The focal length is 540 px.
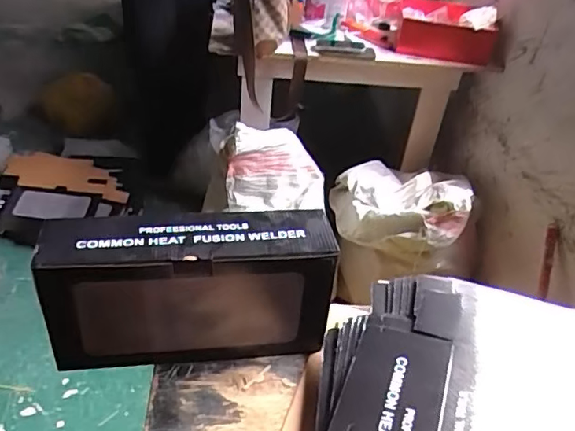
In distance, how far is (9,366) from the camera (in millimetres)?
1559

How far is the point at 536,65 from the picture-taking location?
4.787 ft

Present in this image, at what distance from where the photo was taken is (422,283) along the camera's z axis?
0.73m

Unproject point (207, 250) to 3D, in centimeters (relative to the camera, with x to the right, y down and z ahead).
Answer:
(-9.2, 4.0, 61.4)

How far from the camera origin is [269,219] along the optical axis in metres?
0.66

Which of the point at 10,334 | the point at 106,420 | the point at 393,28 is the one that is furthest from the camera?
the point at 393,28

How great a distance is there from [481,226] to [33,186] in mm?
1610

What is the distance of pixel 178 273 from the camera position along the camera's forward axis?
61.5 centimetres

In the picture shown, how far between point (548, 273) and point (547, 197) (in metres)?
0.20

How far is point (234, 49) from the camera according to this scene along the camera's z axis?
5.138ft

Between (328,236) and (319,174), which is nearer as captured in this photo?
(328,236)

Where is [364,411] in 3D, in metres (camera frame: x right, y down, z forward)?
(0.085, 0.216, 0.589)

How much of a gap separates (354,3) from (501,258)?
37.66 inches

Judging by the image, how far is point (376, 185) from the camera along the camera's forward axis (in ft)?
5.39

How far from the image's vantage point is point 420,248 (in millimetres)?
1427

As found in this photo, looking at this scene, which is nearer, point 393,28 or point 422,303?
point 422,303

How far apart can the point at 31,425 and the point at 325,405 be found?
3.716ft

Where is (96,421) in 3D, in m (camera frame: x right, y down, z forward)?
(-0.513, 0.554, 1.437)

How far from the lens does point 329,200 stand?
1.74 meters

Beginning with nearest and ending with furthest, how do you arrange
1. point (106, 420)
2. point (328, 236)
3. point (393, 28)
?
1. point (328, 236)
2. point (106, 420)
3. point (393, 28)

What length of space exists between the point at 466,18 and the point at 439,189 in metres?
0.53

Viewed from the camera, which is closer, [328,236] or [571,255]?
[328,236]

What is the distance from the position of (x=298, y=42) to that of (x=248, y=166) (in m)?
0.43
